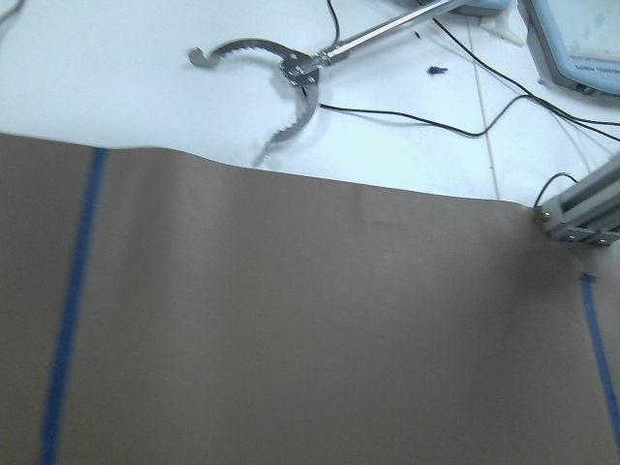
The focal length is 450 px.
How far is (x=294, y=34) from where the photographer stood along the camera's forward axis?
566 mm

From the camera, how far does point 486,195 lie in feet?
1.742

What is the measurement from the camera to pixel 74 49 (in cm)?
48.2

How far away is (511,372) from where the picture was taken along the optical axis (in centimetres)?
34.0

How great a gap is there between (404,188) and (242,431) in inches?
12.69

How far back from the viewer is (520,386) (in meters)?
0.337

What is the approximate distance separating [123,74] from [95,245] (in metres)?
0.259

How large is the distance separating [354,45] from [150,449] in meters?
0.465

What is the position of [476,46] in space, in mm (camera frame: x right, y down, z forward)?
(234, -266, 635)

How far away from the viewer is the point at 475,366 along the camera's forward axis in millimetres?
335

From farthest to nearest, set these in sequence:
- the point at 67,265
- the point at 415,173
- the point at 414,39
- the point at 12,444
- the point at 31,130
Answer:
the point at 414,39, the point at 415,173, the point at 31,130, the point at 67,265, the point at 12,444

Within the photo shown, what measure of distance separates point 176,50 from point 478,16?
0.438 m

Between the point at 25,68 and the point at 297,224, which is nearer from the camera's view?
the point at 297,224

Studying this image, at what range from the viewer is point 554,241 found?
395 mm

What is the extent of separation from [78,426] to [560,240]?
39.5 centimetres

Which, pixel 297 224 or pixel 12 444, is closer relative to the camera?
pixel 12 444

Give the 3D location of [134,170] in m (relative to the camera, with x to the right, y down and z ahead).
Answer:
(-0.130, -0.048, 0.331)

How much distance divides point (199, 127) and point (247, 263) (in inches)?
8.53

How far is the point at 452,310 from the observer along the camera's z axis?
348 mm

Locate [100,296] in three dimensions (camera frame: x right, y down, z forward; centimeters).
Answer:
(-13.7, 4.0, 29.5)

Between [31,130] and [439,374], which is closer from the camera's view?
[439,374]

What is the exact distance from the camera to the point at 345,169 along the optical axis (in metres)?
0.501

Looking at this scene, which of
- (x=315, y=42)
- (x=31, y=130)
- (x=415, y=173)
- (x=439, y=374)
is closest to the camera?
(x=439, y=374)
